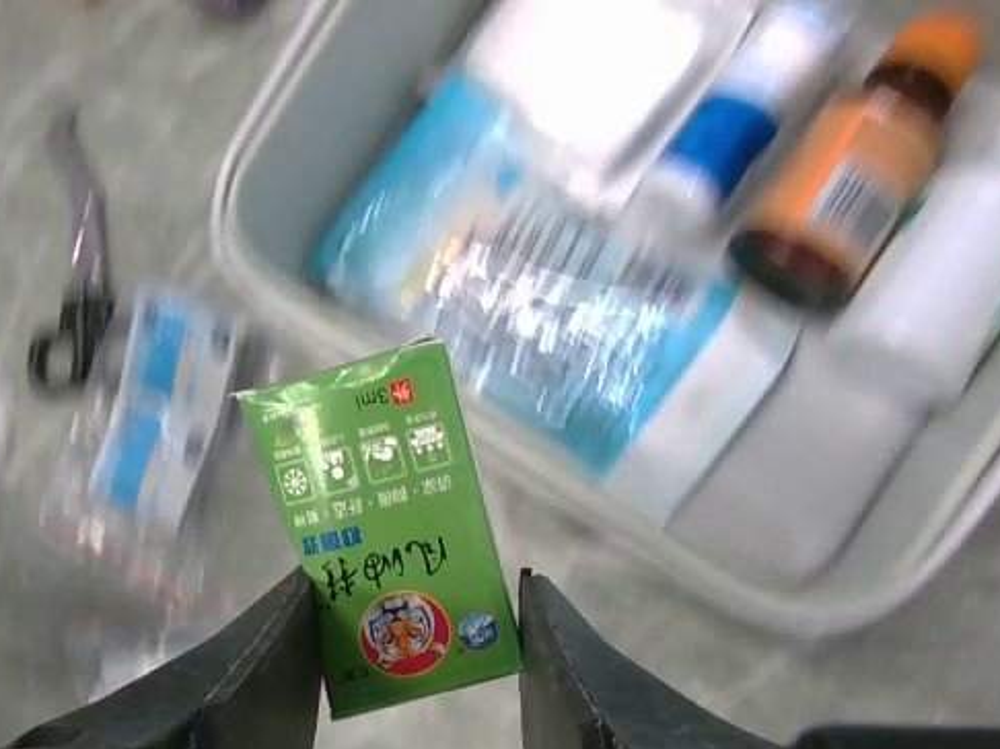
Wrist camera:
Input: What would a ruler say the small green box is, lengthwise? Roughly is fine.
Output: 6 centimeters
Input: Width across the small green box, please. Roughly is fine.
Output: 3 centimeters
Input: What's the camera's distance to the small green box? Roughly is fine.
Output: 13 centimeters
